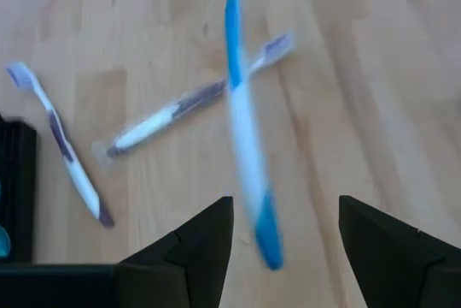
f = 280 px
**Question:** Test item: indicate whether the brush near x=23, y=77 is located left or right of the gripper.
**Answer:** left

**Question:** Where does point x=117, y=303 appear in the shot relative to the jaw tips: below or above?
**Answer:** below

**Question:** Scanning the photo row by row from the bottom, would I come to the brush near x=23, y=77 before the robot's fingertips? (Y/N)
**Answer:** N

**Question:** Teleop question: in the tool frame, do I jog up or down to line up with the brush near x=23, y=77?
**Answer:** up

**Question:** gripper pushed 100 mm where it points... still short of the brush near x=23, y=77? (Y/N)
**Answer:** Y

